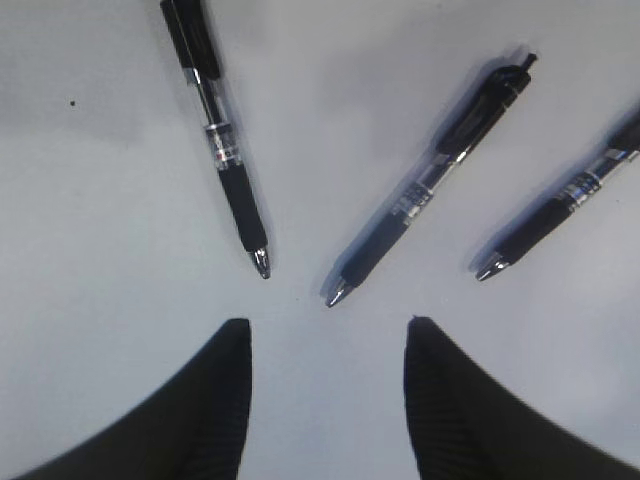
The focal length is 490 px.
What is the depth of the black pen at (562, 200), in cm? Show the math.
True size: about 1.1 cm
Edge pixels: (557, 194), (573, 212)
Size in pixels = sqrt((573 - 557)^2 + (212 - 194)^2) = 24 px
Depth = focal length * true size / size in pixels = 490 * 1.1 / 24 = 22.5 cm
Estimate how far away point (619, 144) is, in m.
0.24
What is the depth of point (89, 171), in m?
0.21
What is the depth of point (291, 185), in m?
0.22
